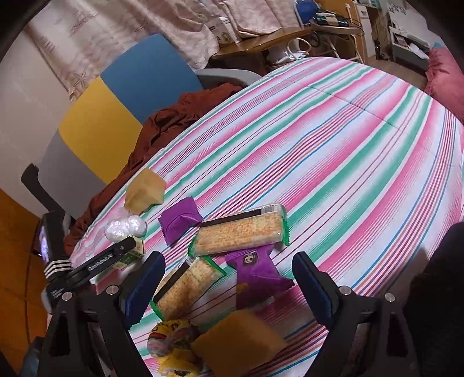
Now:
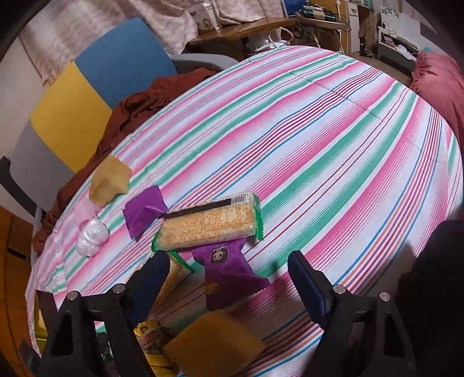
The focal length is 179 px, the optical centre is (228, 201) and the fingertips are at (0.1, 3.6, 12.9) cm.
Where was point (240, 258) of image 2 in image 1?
[268, 262]
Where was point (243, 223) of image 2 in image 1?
[271, 230]
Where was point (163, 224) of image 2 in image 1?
[198, 232]
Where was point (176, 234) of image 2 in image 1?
[211, 240]
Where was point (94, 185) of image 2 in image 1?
[130, 195]
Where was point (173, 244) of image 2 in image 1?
[208, 249]
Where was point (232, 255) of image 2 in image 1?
[261, 259]
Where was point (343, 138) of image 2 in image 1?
[362, 149]
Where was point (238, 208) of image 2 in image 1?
[268, 218]
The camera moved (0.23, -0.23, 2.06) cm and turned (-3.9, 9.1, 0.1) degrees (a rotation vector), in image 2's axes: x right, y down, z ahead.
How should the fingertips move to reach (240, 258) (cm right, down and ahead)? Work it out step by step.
Match in image 1: (268, 262)
Lens distortion: too large to triangulate
Depth ≈ 14.1 cm
Right of the camera ≈ 1.0 cm
Down from the camera ≈ 4.7 cm
Offset = (right, down, depth) − fingertips = (1.0, 4.7, 14.1) − (0.1, 3.6, 12.9) = (0.9, 1.1, 1.2) cm
Between the fingers? maybe
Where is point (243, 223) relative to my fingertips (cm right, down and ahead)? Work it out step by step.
Match in image 1: (271, 230)
Lens distortion: small
With the camera's turn undone = (271, 230) rotated by (3.9, -9.1, -0.1) degrees = (242, 217)
Shift in y = 217 − 223 = -6 px, too small to triangulate
Depth ≈ 15.4 cm
Right of the camera = (x − centre x) × depth / focal length = (243 − 228) × 15.4 / 179 = 1.3 cm
Down from the camera = (y − centre y) × depth / focal length = (223 − 201) × 15.4 / 179 = 1.9 cm
Offset = (right, down, depth) − fingertips = (1.3, 1.9, 15.4) − (0.1, 3.6, 12.9) = (1.2, -1.7, 2.5) cm
Between the fingers? no
